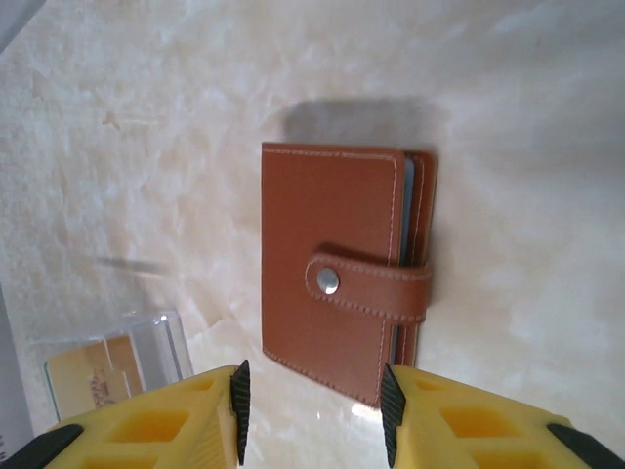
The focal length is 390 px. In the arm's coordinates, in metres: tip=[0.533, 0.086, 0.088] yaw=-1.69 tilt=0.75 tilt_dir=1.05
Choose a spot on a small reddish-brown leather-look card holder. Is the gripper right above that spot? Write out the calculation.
Small reddish-brown leather-look card holder: at (332, 265)
Spot straight below the gripper: (424, 312)
Gap right in the image ≈ -0.035 m
Gap up in the image ≈ 0.014 m
Image right, in the arm's axes = (cos(yaw), sin(yaw)) = (cos(-1.69), sin(-1.69)) = (-0.119, -0.993)
Image up, in the arm's axes = (-sin(yaw), cos(yaw)) = (0.993, -0.119)
Move = gap right × image right + gap up × image up = -0.035 × (-0.119, -0.993) + 0.014 × (0.993, -0.119) = (0.018, 0.033) m
Goal = tip + move = (0.533, 0.086) + (0.018, 0.033) = (0.551, 0.119) m
Length of the move = √(0.018² + 0.033²) = 0.038 m
Lined up (within 0.02 m)? 0.038 ≥ 0.02, so no
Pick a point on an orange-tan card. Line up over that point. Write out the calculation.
Orange-tan card: at (89, 384)
Spot straight below the gripper: (424, 312)
Gap right in the image ≈ -0.232 m
Gap up in the image ≈ -0.100 m
Image right, in the arm's axes = (cos(yaw), sin(yaw)) = (cos(-1.69), sin(-1.69)) = (-0.119, -0.993)
Image up, in the arm's axes = (-sin(yaw), cos(yaw)) = (0.993, -0.119)
Move = gap right × image right + gap up × image up = -0.232 × (-0.119, -0.993) + (-0.100) × (0.993, -0.119) = (-0.072, 0.242) m
Goal = tip + move = (0.533, 0.086) + (-0.072, 0.242) = (0.461, 0.328) m
Length of the move = √((-0.072)² + 0.242²) = 0.252 m
Lined up already (within 0.02 m)? 0.252 ≥ 0.02, so no
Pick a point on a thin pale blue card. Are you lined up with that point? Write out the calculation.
Thin pale blue card: at (407, 209)
Spot straight below the gripper: (424, 312)
Gap right in the image ≈ -0.008 m
Gap up in the image ≈ 0.037 m
Image right, in the arm's axes = (cos(yaw), sin(yaw)) = (cos(-1.69), sin(-1.69)) = (-0.119, -0.993)
Image up, in the arm's axes = (-sin(yaw), cos(yaw)) = (0.993, -0.119)
Move = gap right × image right + gap up × image up = -0.008 × (-0.119, -0.993) + 0.037 × (0.993, -0.119) = (0.038, 0.004) m
Goal = tip + move = (0.533, 0.086) + (0.038, 0.004) = (0.571, 0.090) m
Length of the move = √(0.038² + 0.004²) = 0.038 m
Lined up (within 0.02 m)? 0.038 ≥ 0.02, so no
